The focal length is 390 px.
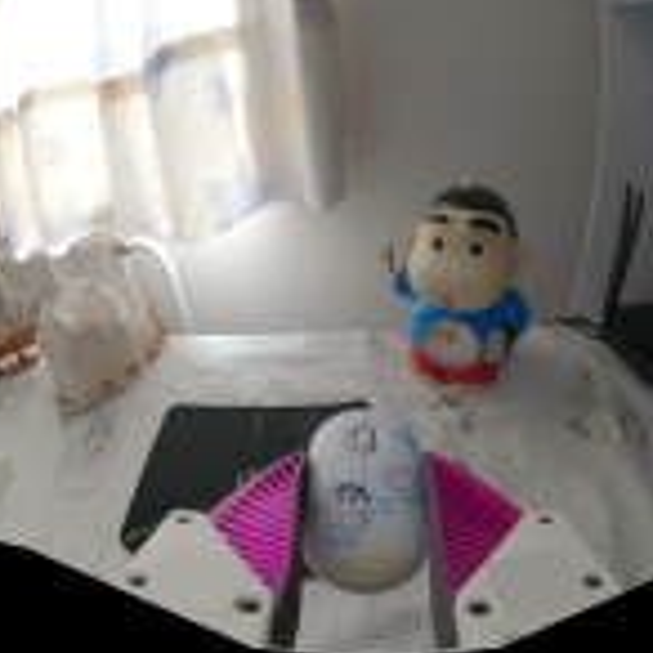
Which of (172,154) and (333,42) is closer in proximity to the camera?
(333,42)

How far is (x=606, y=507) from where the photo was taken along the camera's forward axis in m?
0.270

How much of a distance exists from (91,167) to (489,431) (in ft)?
2.811

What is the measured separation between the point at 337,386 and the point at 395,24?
58.4cm

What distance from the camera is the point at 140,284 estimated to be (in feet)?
2.689

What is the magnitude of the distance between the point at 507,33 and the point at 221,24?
1.577ft

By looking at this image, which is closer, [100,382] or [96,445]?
[96,445]

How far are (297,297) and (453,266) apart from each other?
20.49 inches

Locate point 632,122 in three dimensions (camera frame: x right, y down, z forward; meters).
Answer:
(0.532, -0.361, 0.458)

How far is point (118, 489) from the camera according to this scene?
13.94 inches

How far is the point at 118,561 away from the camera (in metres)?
0.281

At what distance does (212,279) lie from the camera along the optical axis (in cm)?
82.6

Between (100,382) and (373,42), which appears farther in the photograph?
(373,42)

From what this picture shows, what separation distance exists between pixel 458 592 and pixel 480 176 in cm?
70.0

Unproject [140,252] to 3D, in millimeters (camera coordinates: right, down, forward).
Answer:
(-405, -152, 767)

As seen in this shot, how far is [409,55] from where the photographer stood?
53.3 cm

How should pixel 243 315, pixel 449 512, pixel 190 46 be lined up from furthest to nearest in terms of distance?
pixel 243 315, pixel 190 46, pixel 449 512

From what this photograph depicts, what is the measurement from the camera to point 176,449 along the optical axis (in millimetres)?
401

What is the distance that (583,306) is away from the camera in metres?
0.681

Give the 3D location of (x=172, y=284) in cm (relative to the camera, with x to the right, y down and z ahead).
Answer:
(-31.9, -8.3, 75.9)

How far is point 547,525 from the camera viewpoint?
0.279ft

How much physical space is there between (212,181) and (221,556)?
22.67 inches

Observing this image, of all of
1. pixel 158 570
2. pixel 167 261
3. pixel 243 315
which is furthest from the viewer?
pixel 243 315
